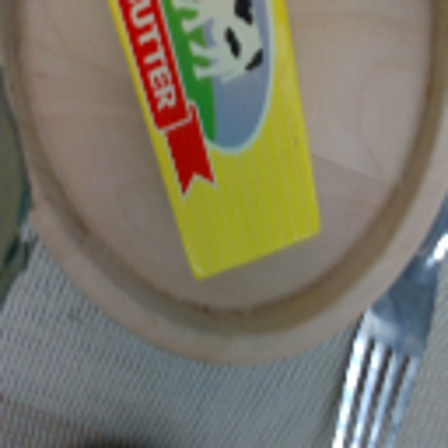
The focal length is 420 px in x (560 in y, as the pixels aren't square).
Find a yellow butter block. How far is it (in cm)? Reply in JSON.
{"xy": [215, 82], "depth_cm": 8.9}
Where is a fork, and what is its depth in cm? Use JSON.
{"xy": [390, 341], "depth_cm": 13.4}
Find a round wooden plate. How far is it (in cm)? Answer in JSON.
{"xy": [372, 75], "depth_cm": 10.9}
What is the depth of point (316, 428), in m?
0.157
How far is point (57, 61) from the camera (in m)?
0.113
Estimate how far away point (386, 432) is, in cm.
14.4
